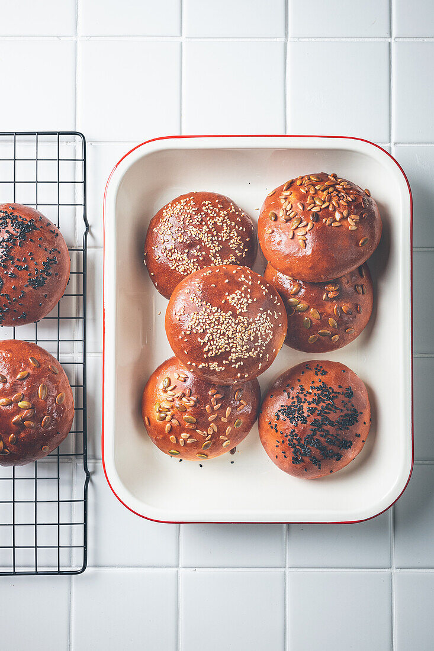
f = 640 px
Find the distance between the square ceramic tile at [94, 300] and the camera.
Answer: ~0.61 meters.
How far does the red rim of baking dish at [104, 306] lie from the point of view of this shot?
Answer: ~0.57 meters.
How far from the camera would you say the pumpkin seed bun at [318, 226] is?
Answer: ~0.54 meters.
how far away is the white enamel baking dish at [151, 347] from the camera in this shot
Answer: ~0.60 meters.
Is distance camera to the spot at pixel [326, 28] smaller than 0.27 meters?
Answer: No.
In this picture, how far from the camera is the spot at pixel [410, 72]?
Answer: ~0.62 meters.
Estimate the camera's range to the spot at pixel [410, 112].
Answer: ~0.62 meters.
